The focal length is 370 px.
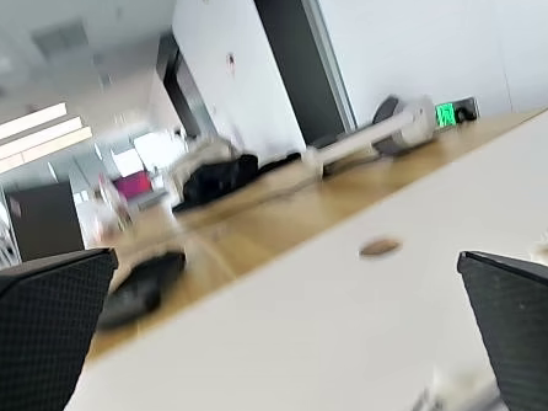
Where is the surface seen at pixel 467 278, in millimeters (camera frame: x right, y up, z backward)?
(45, -17, -84)

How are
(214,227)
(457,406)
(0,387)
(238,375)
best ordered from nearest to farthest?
(0,387) → (457,406) → (238,375) → (214,227)

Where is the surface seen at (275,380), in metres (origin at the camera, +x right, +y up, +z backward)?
(0.001, -0.131, -0.266)

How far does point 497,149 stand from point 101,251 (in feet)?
1.995

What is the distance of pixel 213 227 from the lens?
88.0 cm

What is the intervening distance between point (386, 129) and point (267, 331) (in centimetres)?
51.5

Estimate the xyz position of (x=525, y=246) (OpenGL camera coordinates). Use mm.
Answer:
(204, -33, -289)

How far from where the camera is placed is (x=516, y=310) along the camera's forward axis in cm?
6.4

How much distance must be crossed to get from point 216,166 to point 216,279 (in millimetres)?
894

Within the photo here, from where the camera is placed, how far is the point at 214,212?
3.428 feet

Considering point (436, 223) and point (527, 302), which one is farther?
point (436, 223)

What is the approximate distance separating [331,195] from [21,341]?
2.205ft

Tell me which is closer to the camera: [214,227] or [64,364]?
[64,364]

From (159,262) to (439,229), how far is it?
44.8 cm

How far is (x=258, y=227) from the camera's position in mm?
717

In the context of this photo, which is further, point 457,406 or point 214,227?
point 214,227

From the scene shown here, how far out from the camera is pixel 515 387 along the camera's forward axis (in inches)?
2.55

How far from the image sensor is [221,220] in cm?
90.0

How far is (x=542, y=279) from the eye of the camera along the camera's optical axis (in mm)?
58

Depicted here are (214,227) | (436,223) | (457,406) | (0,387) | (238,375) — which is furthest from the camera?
(214,227)

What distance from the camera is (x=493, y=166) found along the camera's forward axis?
493 mm

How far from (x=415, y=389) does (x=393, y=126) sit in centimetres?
58.8

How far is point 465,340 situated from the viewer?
22.5cm
